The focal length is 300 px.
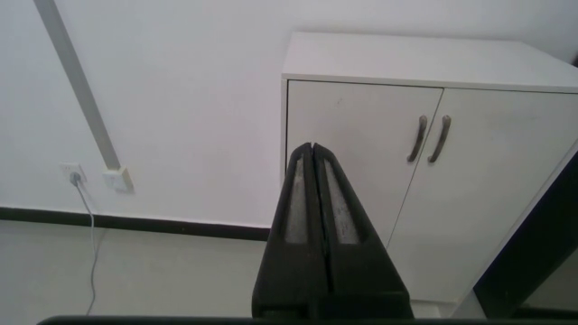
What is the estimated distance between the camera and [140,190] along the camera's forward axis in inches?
43.55

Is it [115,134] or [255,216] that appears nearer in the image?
[115,134]

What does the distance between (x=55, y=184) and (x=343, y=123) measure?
1.151 metres

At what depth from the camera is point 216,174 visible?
103.5cm

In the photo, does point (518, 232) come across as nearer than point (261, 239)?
Yes

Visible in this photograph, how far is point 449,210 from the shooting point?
2.177 ft

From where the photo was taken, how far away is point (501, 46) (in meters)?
0.670

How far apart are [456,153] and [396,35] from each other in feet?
1.101

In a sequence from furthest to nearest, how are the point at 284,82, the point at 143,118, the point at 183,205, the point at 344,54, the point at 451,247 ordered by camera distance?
1. the point at 183,205
2. the point at 143,118
3. the point at 451,247
4. the point at 344,54
5. the point at 284,82

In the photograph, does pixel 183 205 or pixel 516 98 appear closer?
pixel 516 98

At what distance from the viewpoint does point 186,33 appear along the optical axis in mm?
757

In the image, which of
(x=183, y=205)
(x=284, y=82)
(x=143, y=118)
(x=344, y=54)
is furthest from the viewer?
(x=183, y=205)

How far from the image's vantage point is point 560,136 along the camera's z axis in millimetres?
536

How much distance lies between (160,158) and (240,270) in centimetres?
50.4

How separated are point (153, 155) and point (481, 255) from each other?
1015 millimetres

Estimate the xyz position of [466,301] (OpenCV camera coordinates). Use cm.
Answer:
(63.2, 47.5, 103.1)

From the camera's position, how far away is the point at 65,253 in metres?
1.156

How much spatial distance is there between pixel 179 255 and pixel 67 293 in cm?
38.7

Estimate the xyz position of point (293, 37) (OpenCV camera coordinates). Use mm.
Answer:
(13, -298, 682)

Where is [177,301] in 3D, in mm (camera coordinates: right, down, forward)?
(-382, 469, 1024)

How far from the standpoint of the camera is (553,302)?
0.826m

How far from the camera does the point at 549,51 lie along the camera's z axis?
0.729 m

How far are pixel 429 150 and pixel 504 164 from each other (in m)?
0.157
